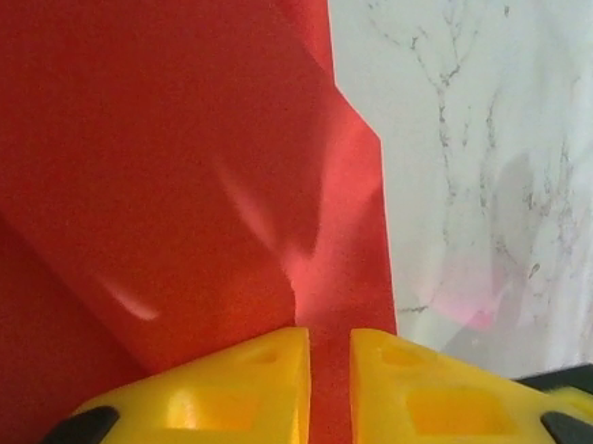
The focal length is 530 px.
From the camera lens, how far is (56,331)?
0.06m

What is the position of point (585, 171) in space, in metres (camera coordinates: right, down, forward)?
(0.163, -0.028, 0.290)

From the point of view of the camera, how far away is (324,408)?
98 mm

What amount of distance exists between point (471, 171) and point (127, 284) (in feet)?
0.39

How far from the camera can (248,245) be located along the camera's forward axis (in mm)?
80

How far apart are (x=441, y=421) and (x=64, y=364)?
4.8 cm

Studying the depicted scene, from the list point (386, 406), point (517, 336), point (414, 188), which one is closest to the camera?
point (386, 406)

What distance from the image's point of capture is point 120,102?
6.2 cm

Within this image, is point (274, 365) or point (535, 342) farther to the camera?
point (535, 342)

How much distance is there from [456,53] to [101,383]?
0.371 ft

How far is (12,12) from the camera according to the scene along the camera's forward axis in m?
0.05

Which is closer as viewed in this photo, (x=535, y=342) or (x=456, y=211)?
(x=456, y=211)

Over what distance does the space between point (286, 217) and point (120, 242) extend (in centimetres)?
2.7

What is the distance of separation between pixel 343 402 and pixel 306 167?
0.148ft

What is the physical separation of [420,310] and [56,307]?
0.11 meters

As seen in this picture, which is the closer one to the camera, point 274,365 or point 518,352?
point 274,365

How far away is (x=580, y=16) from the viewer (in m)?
0.22

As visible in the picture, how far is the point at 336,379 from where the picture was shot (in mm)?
98

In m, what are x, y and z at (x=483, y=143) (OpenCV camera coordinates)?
(0.058, -0.024, 0.161)

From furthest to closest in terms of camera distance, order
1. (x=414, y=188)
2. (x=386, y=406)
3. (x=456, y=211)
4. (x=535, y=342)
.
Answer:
(x=535, y=342), (x=456, y=211), (x=414, y=188), (x=386, y=406)

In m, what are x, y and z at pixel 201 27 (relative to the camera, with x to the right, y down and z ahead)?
(-0.012, -0.025, 0.067)

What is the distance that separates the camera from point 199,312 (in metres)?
0.08

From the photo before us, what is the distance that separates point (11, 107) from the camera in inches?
2.15
